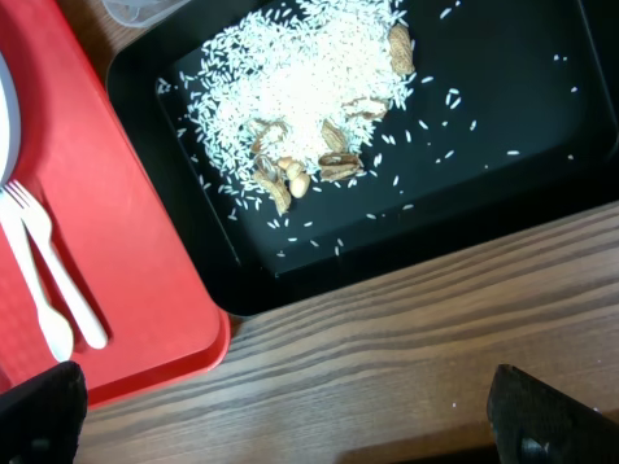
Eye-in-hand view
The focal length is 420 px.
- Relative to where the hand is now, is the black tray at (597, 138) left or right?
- Right, as far as I can tell.
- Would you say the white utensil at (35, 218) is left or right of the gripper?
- Easy: left.
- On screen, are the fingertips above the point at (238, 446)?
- Yes.
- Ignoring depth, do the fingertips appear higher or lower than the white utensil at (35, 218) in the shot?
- In the shot, the fingertips appear lower than the white utensil at (35, 218).
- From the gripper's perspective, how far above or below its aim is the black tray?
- Move 2.2 centimetres up.
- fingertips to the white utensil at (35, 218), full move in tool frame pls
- Shift 21.0 centimetres left, 6.5 centimetres down and 24.7 centimetres forward.
